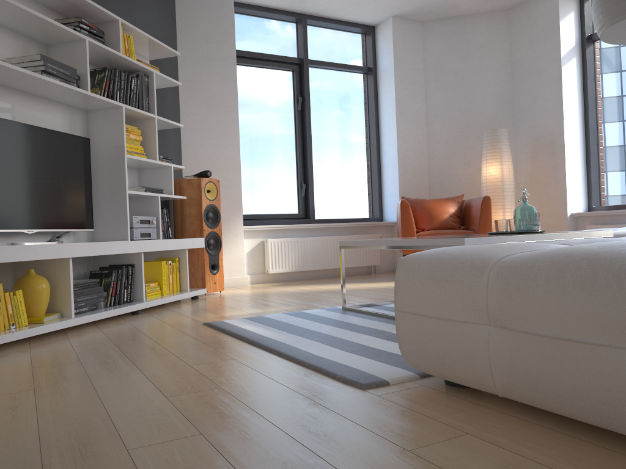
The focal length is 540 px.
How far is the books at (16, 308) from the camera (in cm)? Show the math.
Opposite edges: (12, 290), (19, 327)
Physical size ≈ 19.7 cm
Size in the image = √((19 - 12)² + (327 - 290)²) = 38 px
Distance = focal length × physical size / size in the image = 540 × 19.7 / 38 = 279.9 cm
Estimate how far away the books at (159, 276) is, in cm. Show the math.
Opposite edges: (161, 261), (162, 295)
Physical size ≈ 26.0 cm
Size in the image = √((162 - 161)² + (295 - 261)²) = 34 px
Distance = focal length × physical size / size in the image = 540 × 26.0 / 34 = 412.9 cm
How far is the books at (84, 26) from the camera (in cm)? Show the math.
Opposite edges: (55, 19), (104, 34)
Physical size ≈ 33.7 cm
Size in the image = √((104 - 55)² + (34 - 19)²) = 51 px
Distance = focal length × physical size / size in the image = 540 × 33.7 / 51 = 356.8 cm
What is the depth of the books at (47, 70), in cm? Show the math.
Opposite edges: (4, 59), (79, 86)
Physical size ≈ 48.4 cm
Size in the image = √((79 - 4)² + (86 - 59)²) = 80 px
Distance = focal length × physical size / size in the image = 540 × 48.4 / 80 = 326.7 cm
